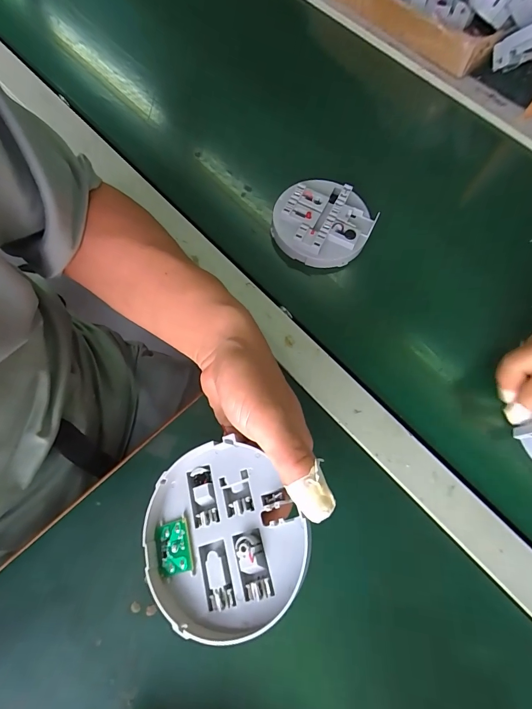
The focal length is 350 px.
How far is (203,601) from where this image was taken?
20.5 cm

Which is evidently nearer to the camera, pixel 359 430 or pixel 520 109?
pixel 359 430

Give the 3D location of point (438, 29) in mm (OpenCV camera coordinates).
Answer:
(224, -422, 450)

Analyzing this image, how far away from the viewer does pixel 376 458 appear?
11.59 inches

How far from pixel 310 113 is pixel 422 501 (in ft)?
2.931

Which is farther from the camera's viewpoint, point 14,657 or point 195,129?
point 195,129

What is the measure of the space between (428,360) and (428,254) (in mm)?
219

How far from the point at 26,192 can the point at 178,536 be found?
243 mm

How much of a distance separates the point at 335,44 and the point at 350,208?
418 mm

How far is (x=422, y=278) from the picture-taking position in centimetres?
60.5

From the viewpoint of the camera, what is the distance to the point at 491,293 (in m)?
0.580

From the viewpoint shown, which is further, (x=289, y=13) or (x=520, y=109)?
(x=289, y=13)

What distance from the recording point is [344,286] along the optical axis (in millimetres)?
678

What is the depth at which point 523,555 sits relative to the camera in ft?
0.899

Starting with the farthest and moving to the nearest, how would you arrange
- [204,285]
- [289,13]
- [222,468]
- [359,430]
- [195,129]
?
1. [195,129]
2. [289,13]
3. [359,430]
4. [204,285]
5. [222,468]

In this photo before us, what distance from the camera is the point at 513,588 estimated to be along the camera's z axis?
0.872ft

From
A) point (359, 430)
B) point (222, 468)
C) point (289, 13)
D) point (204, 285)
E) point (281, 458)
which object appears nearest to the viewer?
point (281, 458)

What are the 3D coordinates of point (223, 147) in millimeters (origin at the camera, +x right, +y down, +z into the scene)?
(-148, -728, 1218)

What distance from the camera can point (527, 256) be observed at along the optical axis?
1.715ft

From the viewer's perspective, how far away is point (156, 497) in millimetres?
229

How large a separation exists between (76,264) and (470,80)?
1.865ft

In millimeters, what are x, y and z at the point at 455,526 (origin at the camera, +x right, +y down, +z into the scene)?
(152, 139, 279)

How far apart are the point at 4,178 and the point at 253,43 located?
0.826 meters
